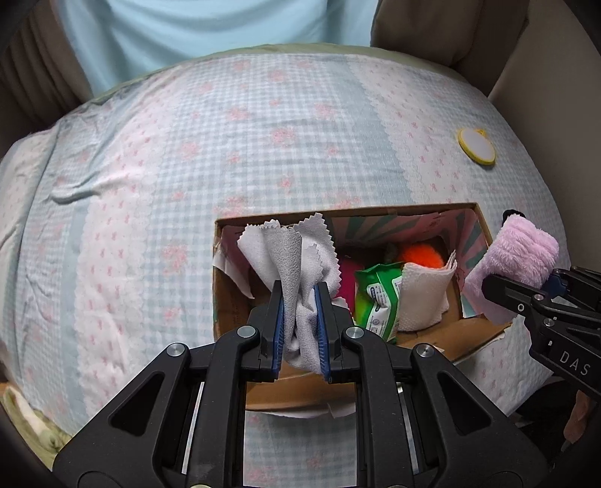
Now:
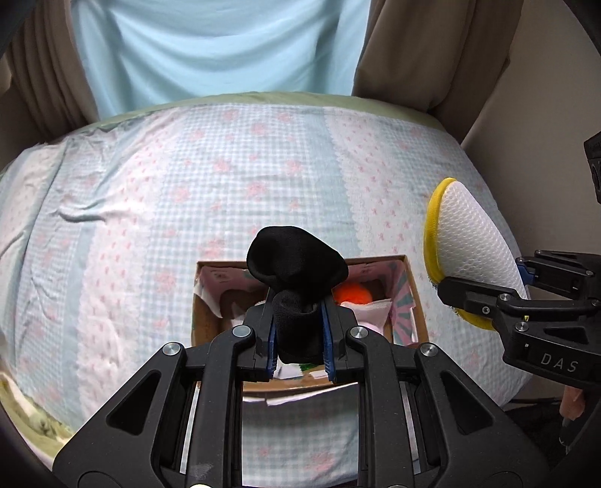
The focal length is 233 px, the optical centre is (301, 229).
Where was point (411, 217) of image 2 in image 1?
[459, 167]
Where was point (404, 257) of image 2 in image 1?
[475, 205]
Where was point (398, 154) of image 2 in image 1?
[433, 103]
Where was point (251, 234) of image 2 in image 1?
[283, 187]
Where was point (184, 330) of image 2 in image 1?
[202, 319]
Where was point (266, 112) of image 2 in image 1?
[283, 60]
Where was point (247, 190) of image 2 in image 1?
[271, 137]
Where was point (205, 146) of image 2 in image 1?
[215, 97]
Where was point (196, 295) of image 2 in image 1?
[217, 269]
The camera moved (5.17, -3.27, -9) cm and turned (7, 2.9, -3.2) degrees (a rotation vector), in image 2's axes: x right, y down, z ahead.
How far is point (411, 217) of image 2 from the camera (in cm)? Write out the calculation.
Match in image 1: (459, 167)
Lens distortion: too large to triangulate
Estimated depth ≈ 50.1 cm
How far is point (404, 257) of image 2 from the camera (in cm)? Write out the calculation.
Match in image 1: (475, 205)
Lens distortion: too large to triangulate
Estimated depth ≈ 34.1 cm
